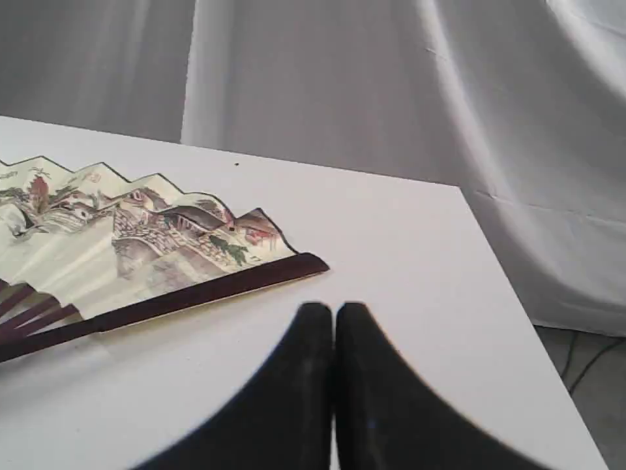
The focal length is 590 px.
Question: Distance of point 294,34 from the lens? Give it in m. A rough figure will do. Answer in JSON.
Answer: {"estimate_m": 1.33}

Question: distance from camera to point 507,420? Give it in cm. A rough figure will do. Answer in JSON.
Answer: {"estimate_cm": 39}

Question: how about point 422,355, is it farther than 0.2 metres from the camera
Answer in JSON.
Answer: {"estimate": true}

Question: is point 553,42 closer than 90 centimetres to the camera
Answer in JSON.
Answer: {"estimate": false}

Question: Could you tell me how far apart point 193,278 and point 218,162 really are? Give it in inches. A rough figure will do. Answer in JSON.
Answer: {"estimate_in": 9}

